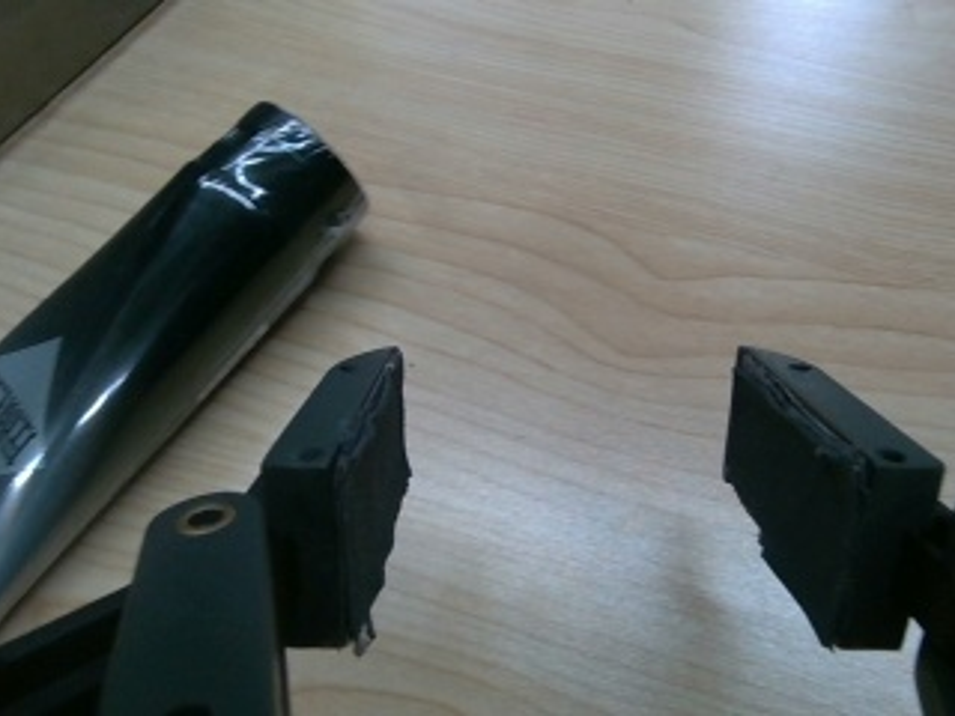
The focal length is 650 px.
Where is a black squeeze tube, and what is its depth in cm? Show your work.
Position in the image: (10, 463)
Opposite edges: (30, 314), (165, 437)
Size in the image = sqrt((165 - 30)^2 + (437 - 314)^2) = 183 px
Real size ≈ 4.0 cm
Depth = focal length * real size / size in the image = 650 * 4.0 / 183 = 14.2 cm
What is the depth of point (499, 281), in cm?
17.1
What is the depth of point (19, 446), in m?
0.133
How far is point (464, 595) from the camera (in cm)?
13.1
